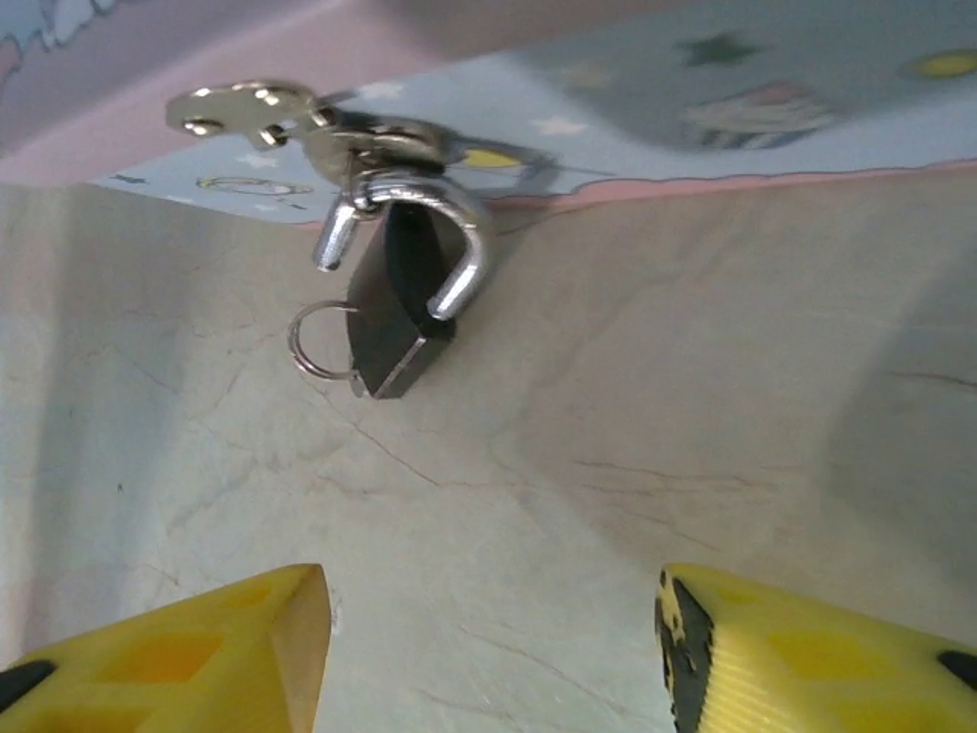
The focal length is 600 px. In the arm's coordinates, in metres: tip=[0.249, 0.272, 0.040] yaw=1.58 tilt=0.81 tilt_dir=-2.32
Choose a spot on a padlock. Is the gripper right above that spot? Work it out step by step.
Padlock: pixel (405, 298)
Going straight down, the gripper lands at: (577, 558)
Gap right in the picture ≈ -0.023 m
Gap up in the picture ≈ 0.049 m
Picture right, in the arm's axes = (cos(yaw), sin(yaw)) = (cos(1.58), sin(1.58)) = (-0.009, 1.000)
Picture up, in the arm's axes = (-sin(yaw), cos(yaw)) = (-1.000, -0.009)
Move = gap right × picture right + gap up × picture up = -0.023 × (-0.009, 1.000) + 0.049 × (-1.000, -0.009) = (-0.049, -0.023) m
Goal = tip + move = (0.249, 0.272) + (-0.049, -0.023) = (0.200, 0.249) m
Distance to move = √((-0.049)² + (-0.023)²) = 0.054 m
Lined up (within 0.02 m)? 0.054 ≥ 0.02, so no
